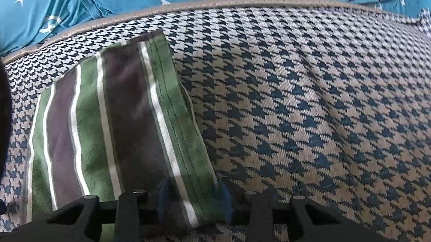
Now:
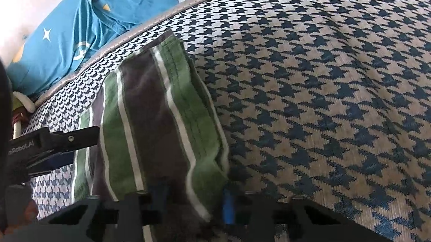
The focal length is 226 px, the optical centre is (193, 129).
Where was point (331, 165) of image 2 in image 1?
[294, 180]
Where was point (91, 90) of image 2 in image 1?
[54, 67]
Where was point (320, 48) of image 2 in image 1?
[292, 82]
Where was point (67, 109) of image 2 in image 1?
[23, 82]
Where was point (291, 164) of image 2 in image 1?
[259, 175]
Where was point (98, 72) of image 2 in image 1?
[64, 51]
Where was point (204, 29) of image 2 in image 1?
[185, 37]
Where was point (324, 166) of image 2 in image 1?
[288, 180]
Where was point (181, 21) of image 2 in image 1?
[162, 23]
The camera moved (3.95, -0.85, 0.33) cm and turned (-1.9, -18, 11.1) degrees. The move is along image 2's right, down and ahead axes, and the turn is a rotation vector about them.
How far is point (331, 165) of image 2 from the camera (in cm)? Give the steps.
In image 1: (294, 180)
Lens distortion: too large to triangulate
Estimated depth ≈ 12.4 cm
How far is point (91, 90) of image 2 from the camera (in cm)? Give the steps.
In image 1: (54, 67)
Lens distortion: too large to triangulate
Estimated depth ≈ 37.2 cm
